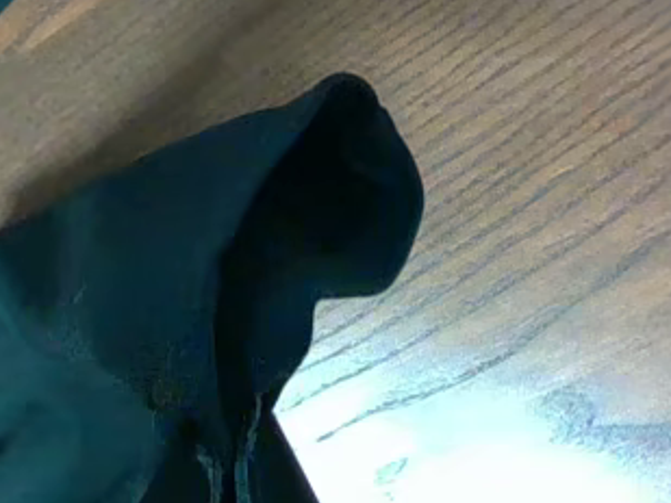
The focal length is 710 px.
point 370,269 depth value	21.7 centimetres
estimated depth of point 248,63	22.0 centimetres
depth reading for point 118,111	22.6 centimetres
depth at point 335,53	21.8 centimetres
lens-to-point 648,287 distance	22.3 centimetres
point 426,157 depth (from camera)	22.1 centimetres
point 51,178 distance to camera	23.2 centimetres
